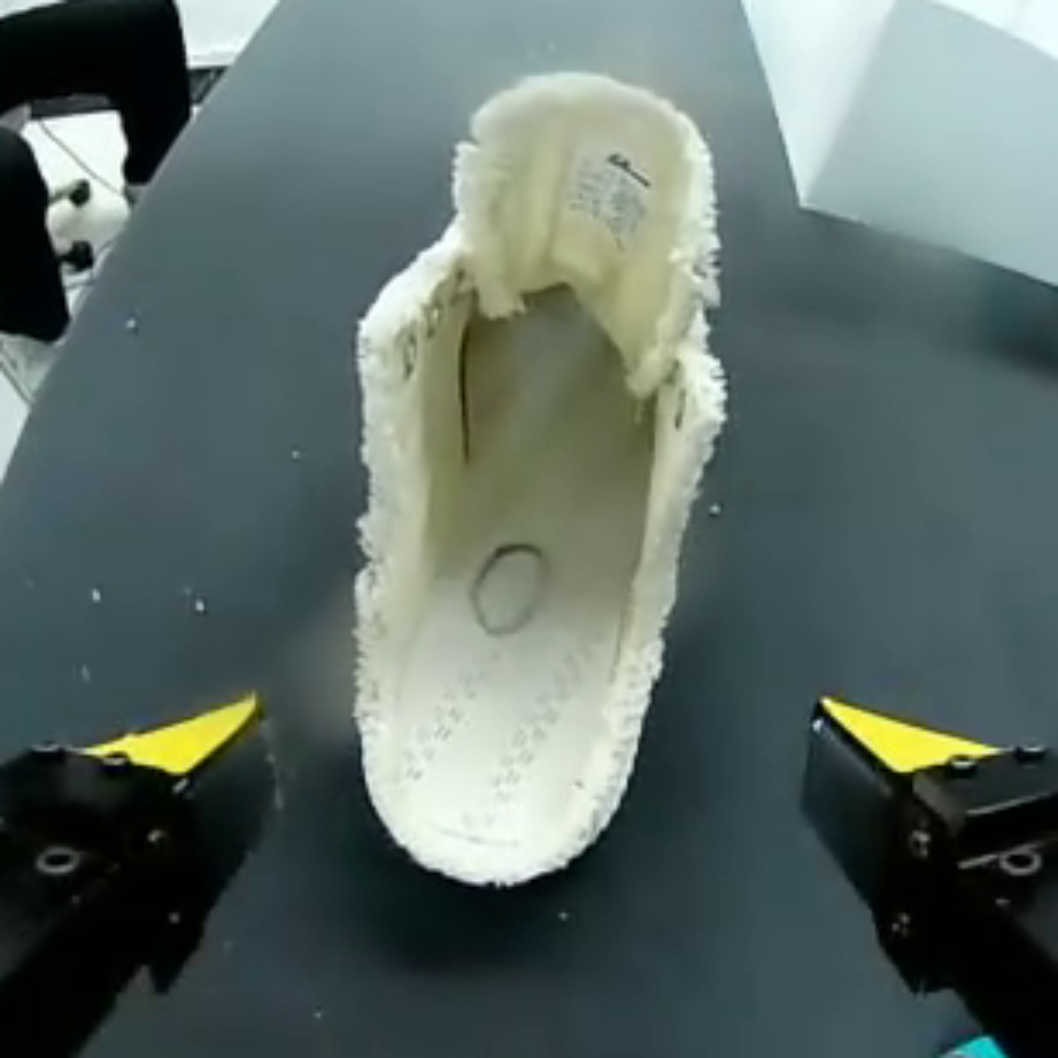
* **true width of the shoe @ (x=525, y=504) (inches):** 2.9
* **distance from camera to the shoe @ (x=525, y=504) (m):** 0.231
